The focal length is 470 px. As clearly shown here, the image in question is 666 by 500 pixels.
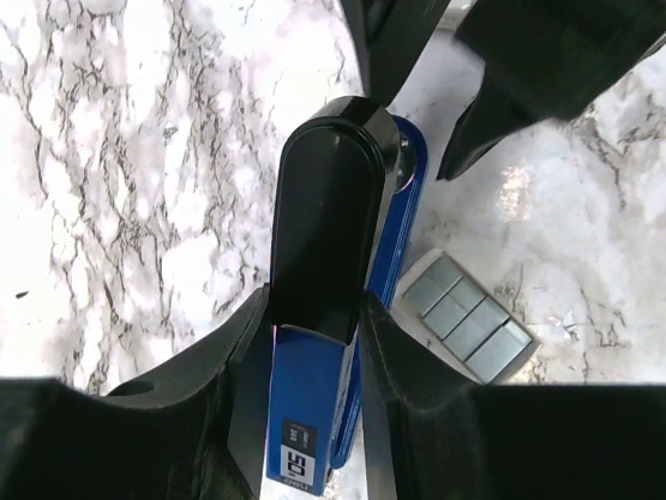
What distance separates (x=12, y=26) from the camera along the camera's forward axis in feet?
0.82

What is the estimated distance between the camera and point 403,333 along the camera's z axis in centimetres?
10.7

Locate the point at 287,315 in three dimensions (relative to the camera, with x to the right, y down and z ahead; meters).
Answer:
(-0.013, 0.019, 0.135)

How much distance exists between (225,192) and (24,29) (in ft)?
0.48

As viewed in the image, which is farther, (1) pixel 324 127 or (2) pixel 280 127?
(2) pixel 280 127

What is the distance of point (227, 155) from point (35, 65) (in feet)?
0.39

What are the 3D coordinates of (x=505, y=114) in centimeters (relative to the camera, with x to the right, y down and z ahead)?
(4.3, -3.4, 11.7)

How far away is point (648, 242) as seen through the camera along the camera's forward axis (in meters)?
0.21

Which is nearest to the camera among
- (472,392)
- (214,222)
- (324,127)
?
(472,392)

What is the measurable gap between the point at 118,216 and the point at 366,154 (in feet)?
0.55

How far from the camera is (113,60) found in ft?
0.79

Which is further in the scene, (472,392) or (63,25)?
(63,25)

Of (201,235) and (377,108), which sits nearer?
(377,108)

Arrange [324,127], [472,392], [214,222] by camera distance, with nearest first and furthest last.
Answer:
[472,392], [324,127], [214,222]

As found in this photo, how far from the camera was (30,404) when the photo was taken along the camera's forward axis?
3.4 centimetres

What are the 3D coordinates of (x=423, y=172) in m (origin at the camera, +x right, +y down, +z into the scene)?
(0.036, -0.031, 0.187)

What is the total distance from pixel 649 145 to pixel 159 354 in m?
0.25

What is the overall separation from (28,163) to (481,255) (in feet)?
0.76

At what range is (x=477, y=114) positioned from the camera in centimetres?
12.7

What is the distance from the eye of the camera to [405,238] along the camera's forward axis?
183 mm

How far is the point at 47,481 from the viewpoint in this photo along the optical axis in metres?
0.03

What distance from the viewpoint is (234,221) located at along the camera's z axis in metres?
0.23

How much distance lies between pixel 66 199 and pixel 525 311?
0.23m
